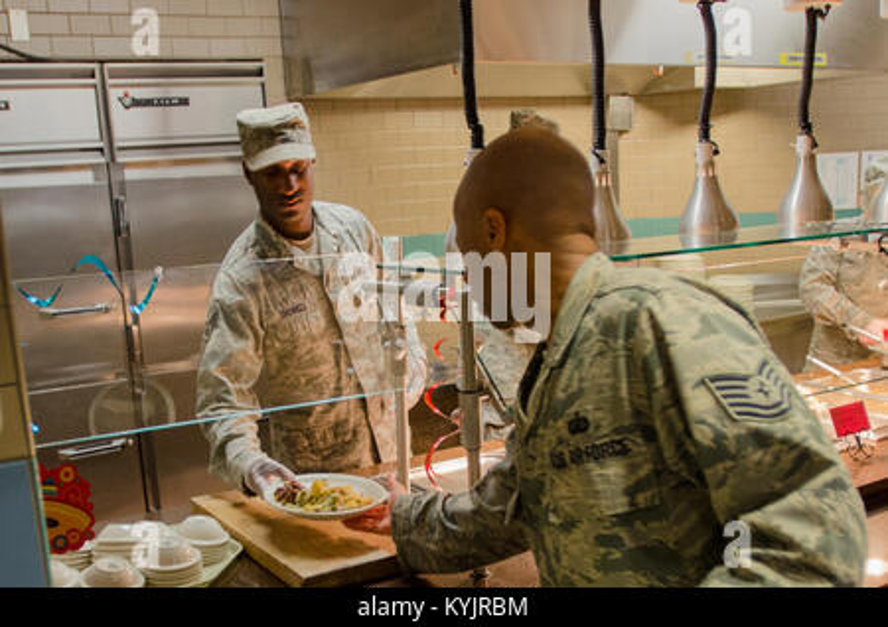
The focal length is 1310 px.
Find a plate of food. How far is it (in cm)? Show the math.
Position in the image: (326, 495)
Edge pixels: (265, 497), (387, 495)
Apparent size = sqrt((387 - 265)**2 + (497 - 495)**2) = 122 px
Actual size ~ 21.2 cm
Distance from the camera = focal length * actual size / apparent size = 1310 * 21.2 / 122 = 227.6 cm
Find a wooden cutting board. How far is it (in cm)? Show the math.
Position in the image: (300, 543)
Edge pixels: (192, 501), (395, 574)
Apparent size = sqrt((395 - 192)**2 + (574 - 501)**2) = 216 px
Actual size ~ 36.3 cm
Distance from the camera = focal length * actual size / apparent size = 1310 * 36.3 / 216 = 220.2 cm
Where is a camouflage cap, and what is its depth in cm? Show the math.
Position in the image: (275, 135)
Edge pixels: (241, 139), (310, 131)
Apparent size = sqrt((310 - 241)**2 + (139 - 131)**2) = 69 px
Actual size ~ 16.7 cm
Distance from the camera = focal length * actual size / apparent size = 1310 * 16.7 / 69 = 317.1 cm
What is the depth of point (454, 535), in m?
2.147
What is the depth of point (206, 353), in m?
2.292
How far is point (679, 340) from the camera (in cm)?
178.0
